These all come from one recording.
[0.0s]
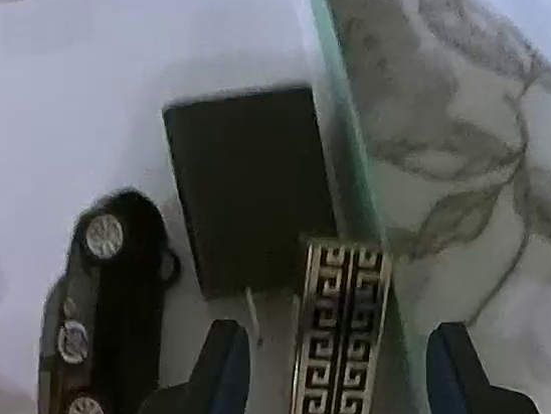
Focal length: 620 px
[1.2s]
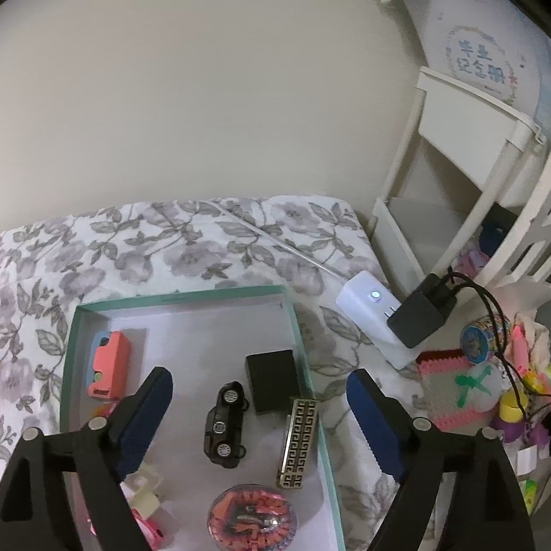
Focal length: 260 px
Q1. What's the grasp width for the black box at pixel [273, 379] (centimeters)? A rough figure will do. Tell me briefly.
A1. roughly 4 centimeters

